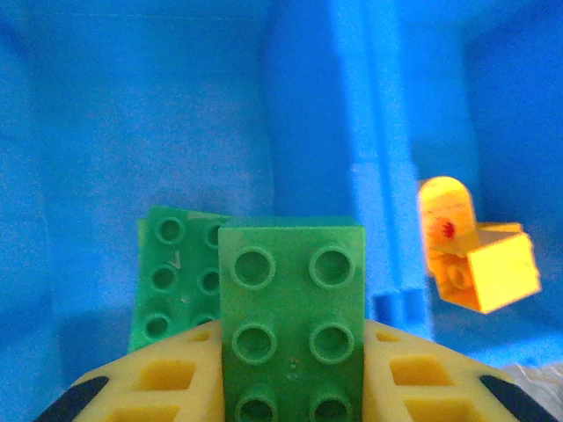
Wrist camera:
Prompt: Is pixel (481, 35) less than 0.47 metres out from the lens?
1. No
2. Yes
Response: 2.

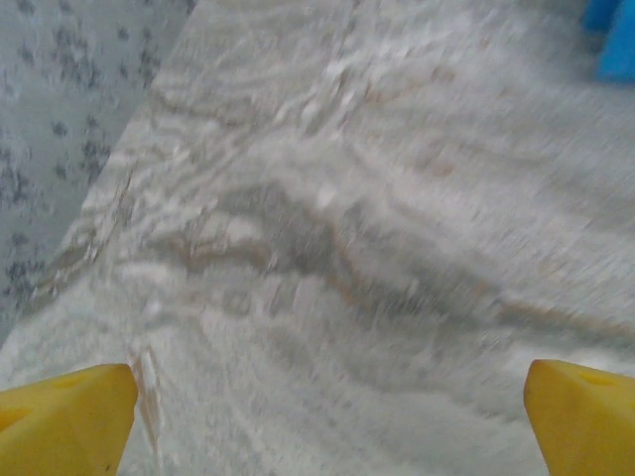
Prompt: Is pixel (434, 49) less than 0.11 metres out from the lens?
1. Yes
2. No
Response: 2.

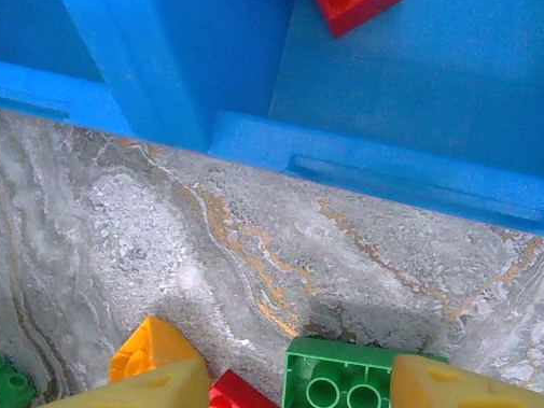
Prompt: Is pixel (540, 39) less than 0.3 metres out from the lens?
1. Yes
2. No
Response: 1.

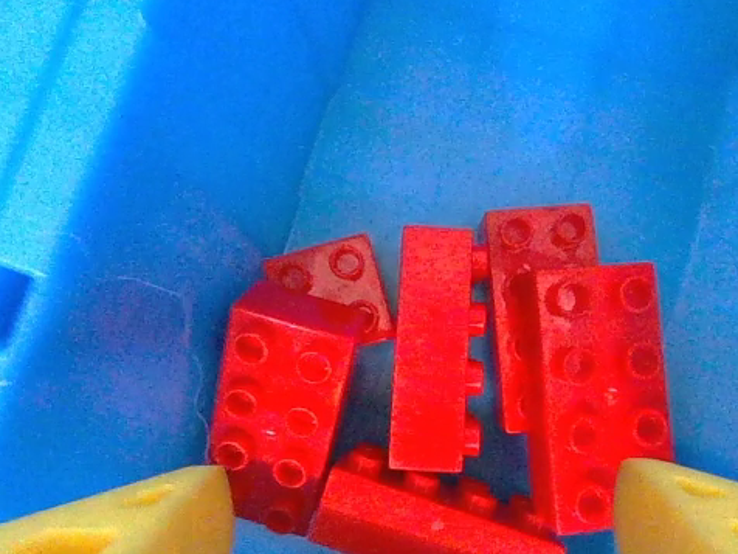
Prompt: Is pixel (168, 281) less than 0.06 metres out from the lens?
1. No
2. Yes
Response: 1.

